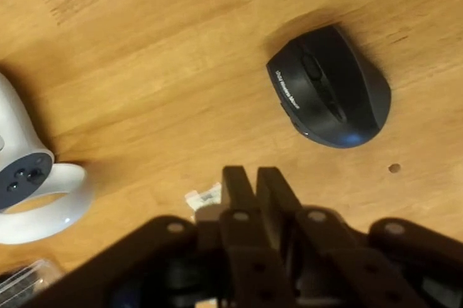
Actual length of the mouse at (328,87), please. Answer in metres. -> I'd guess 0.094 metres.
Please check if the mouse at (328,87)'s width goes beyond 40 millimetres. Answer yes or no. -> Yes.
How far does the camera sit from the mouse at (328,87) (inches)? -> Maybe 12.4 inches.
